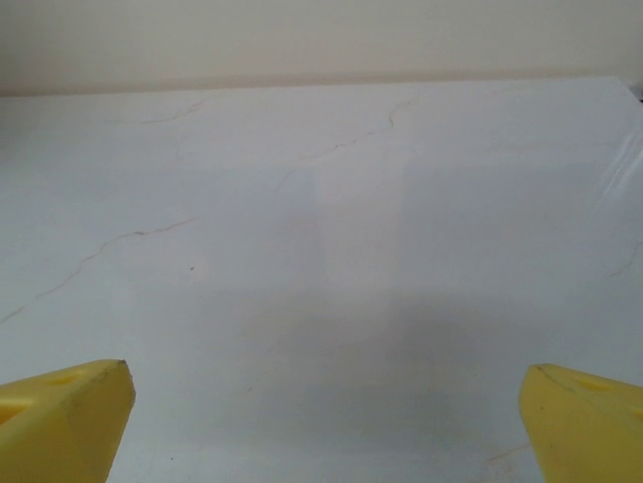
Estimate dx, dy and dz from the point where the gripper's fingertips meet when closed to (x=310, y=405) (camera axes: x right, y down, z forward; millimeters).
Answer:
(-6, 55, 121)

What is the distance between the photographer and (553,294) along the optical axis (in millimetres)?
249

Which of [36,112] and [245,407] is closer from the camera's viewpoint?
[245,407]

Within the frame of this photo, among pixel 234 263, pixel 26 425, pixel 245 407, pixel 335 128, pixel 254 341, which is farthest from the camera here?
pixel 335 128

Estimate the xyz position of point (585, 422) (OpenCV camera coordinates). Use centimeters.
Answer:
(4.9, 3.4, 7.3)

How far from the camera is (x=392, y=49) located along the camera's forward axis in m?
0.42

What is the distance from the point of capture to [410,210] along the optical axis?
1.009ft

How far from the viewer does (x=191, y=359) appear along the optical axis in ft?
0.78

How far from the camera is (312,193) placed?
32.8cm

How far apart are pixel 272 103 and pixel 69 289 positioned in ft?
0.89

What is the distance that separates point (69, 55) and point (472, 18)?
44.7 centimetres

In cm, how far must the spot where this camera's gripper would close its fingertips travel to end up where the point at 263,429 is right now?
13.5

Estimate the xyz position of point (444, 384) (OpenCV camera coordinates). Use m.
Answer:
(0.069, 0.079, 0.217)

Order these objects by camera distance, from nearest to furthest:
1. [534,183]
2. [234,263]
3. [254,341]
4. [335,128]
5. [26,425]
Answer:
[26,425] → [254,341] → [234,263] → [534,183] → [335,128]

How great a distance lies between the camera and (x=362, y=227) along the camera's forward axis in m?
0.30

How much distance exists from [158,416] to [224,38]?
1.246ft

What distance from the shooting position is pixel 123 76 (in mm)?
467

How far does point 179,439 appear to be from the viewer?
0.21 meters

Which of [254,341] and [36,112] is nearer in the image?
[254,341]

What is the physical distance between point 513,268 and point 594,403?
8.26 inches

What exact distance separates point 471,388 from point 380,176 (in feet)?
0.61

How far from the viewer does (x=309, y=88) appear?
445 millimetres

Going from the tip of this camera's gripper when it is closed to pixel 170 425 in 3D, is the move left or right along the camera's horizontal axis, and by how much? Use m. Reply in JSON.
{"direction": "left", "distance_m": 0.082}

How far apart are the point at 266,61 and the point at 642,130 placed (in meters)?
0.38

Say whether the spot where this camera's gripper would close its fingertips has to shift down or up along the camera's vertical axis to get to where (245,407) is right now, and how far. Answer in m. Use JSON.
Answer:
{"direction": "down", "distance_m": 0.057}

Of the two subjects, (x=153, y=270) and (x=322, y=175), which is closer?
(x=153, y=270)

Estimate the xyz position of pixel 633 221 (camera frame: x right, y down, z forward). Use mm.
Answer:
(228, -14, 283)
